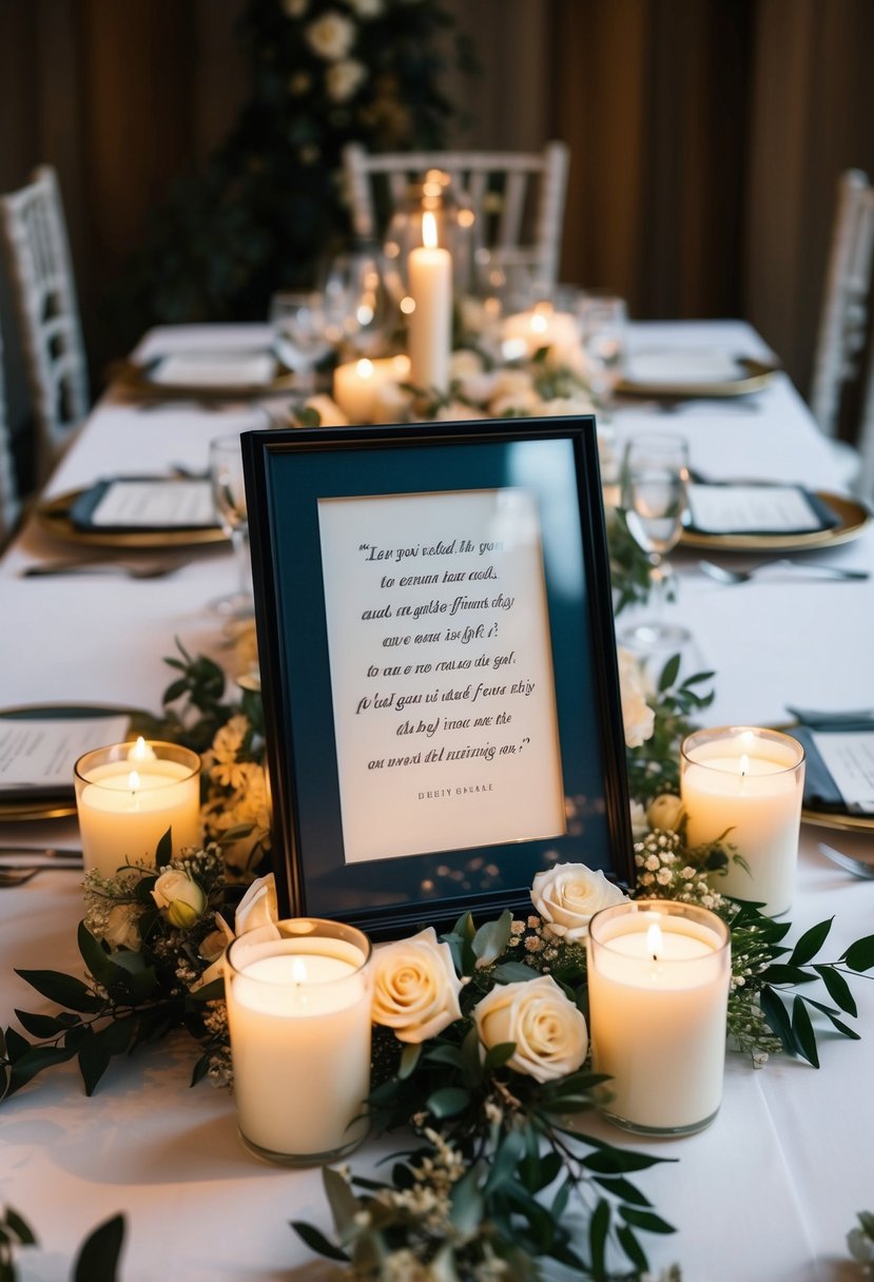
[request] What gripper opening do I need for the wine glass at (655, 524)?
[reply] It's about 0.06 m across.
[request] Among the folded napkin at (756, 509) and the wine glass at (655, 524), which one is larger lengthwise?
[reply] The wine glass is the larger one.
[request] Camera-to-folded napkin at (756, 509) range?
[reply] 2.96 m or so.
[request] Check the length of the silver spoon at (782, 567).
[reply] I make the silver spoon at (782, 567) about 0.21 m.
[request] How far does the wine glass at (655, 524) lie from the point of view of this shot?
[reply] It's about 2.57 m away.
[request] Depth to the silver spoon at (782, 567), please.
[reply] The depth is 2.80 m.
